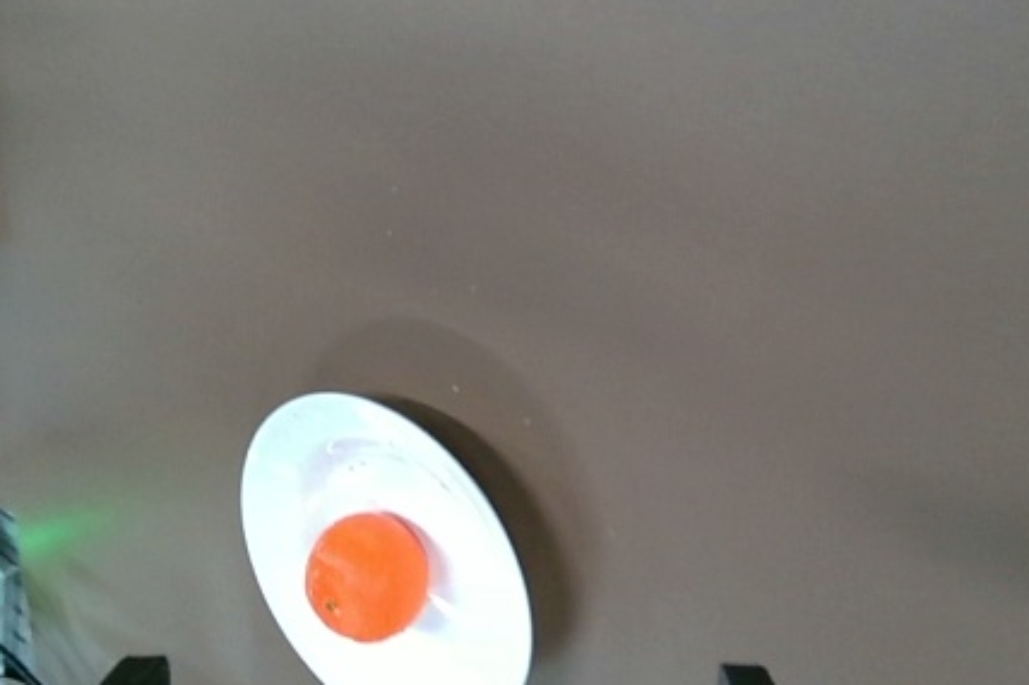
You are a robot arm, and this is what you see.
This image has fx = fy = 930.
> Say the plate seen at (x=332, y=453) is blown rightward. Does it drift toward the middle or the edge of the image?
the middle
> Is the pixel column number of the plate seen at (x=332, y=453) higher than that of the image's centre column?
no
